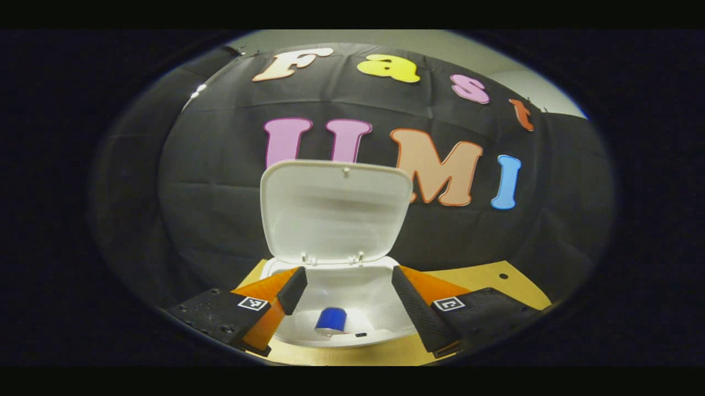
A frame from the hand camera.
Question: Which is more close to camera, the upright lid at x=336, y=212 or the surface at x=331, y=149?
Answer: the upright lid at x=336, y=212

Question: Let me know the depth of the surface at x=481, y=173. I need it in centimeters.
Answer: ~51.2cm

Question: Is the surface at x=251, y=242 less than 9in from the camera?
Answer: no

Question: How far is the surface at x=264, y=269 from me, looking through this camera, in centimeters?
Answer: ~21.8cm

